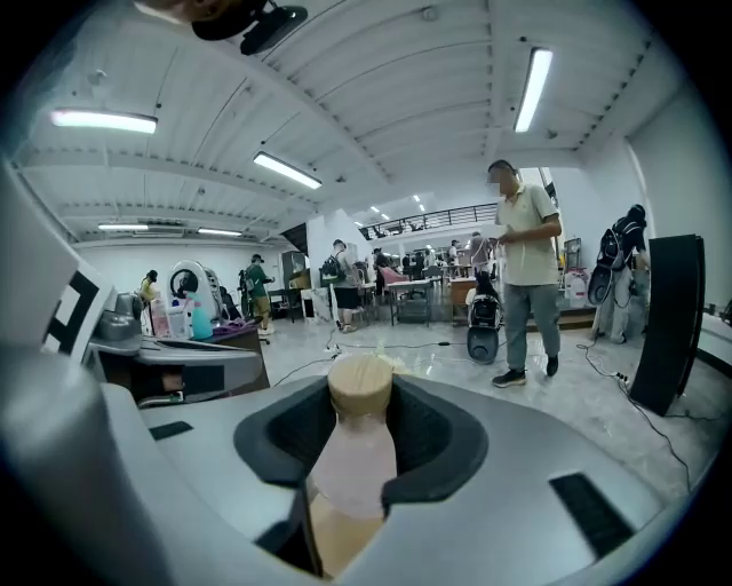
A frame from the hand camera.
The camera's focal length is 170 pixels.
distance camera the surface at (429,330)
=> around 258 cm
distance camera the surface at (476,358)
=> around 151 cm
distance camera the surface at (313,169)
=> around 256 cm
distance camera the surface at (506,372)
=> around 119 cm
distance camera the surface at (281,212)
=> around 406 cm
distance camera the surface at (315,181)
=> around 243 cm
